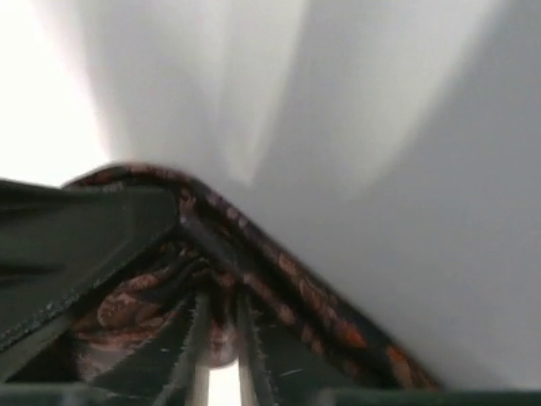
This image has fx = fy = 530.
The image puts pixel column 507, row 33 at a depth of 0.07 meters.
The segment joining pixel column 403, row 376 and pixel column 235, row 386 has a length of 0.11 meters.
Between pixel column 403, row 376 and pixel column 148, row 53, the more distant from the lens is pixel column 148, row 53.
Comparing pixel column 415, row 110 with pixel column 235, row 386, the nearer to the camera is pixel column 415, row 110.
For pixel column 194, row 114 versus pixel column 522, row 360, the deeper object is pixel column 194, row 114.
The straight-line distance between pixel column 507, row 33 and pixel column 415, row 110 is 0.02 meters.
